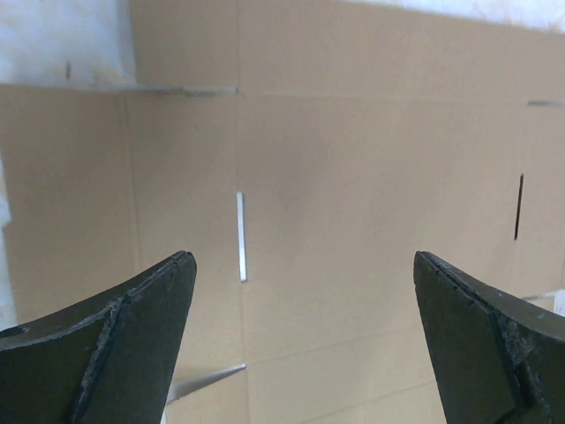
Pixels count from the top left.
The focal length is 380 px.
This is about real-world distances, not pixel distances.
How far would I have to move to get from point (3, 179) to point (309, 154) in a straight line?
17.1 centimeters

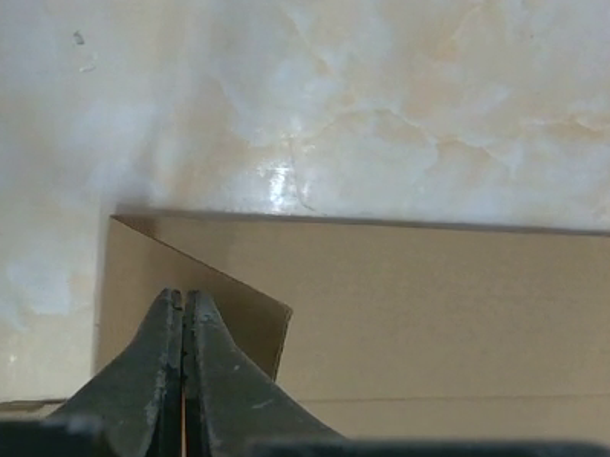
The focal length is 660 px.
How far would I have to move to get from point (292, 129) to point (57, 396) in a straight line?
10.0 centimeters

